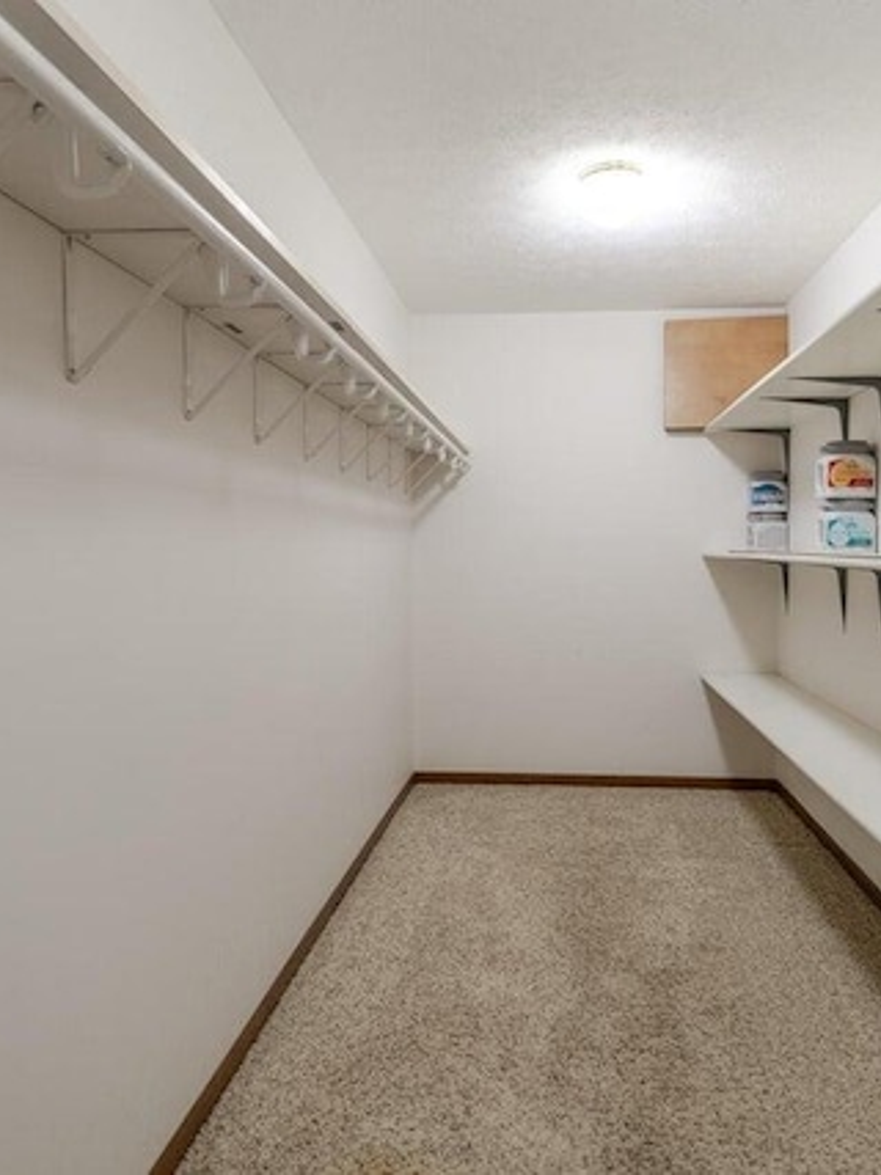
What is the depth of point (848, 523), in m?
2.23
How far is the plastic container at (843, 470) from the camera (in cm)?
227.3
